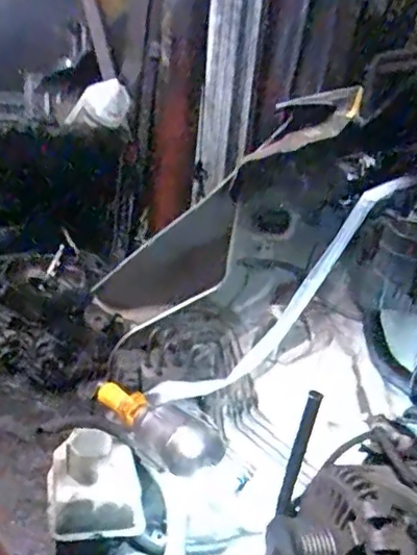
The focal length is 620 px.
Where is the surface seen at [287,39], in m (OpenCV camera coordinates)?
(0.214, -0.654, 1.786)

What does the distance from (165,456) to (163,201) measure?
1.458 metres

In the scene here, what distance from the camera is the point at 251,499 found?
86.4 centimetres

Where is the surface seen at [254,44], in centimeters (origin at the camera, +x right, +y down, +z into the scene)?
(13.1, -66.9, 185.9)

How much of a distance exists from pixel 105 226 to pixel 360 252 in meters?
1.391

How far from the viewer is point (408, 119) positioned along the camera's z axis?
0.792m

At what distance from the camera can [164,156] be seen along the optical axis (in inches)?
80.53

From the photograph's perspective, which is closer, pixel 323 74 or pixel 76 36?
pixel 323 74

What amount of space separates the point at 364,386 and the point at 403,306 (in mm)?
140

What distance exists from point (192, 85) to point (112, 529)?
140.8cm

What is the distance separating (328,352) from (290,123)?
1.190 feet

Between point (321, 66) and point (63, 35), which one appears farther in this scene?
point (63, 35)

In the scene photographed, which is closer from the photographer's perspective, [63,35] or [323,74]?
[323,74]

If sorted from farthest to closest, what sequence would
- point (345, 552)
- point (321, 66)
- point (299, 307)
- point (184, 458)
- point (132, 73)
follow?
point (132, 73)
point (321, 66)
point (299, 307)
point (184, 458)
point (345, 552)

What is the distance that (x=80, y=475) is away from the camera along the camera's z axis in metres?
0.728

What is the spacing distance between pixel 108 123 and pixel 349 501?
1.775 m

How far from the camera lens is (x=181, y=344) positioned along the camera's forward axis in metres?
0.961

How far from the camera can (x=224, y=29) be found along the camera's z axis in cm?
189.3

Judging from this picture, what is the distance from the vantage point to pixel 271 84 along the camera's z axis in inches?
72.48

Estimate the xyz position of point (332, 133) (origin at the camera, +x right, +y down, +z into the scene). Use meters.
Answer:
(0.172, -0.199, 0.900)

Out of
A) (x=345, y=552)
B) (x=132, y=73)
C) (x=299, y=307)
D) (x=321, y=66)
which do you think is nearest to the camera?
(x=345, y=552)

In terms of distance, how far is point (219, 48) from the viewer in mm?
1926

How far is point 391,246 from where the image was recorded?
81.1 cm
